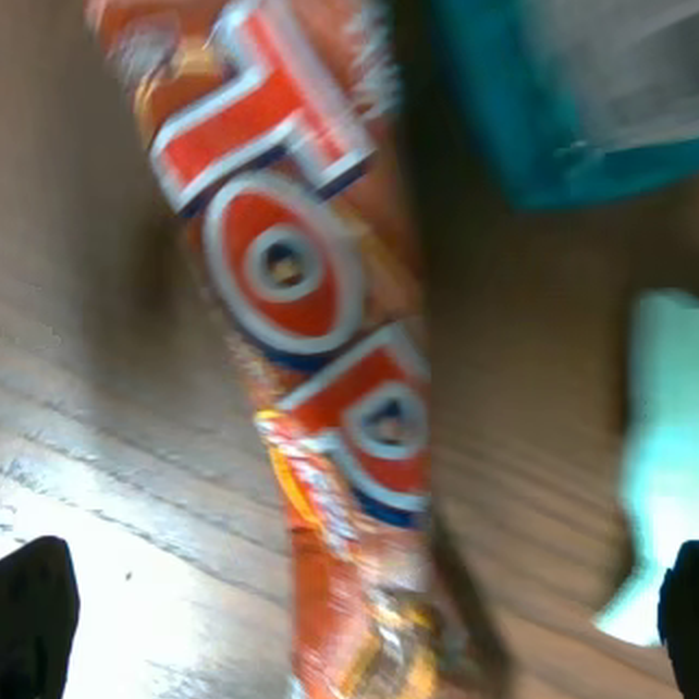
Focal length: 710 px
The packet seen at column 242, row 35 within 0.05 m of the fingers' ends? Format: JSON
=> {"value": false}
